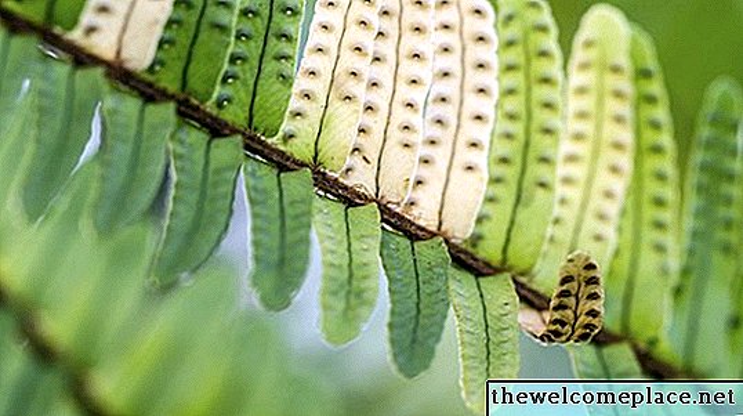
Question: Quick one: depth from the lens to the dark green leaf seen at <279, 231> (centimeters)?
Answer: ~23.0 centimeters

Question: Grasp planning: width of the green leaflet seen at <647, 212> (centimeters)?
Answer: ~0.8 centimeters

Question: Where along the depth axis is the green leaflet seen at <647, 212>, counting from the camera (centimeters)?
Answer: ~27.1 centimeters

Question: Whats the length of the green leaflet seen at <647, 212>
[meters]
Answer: ~0.043 meters

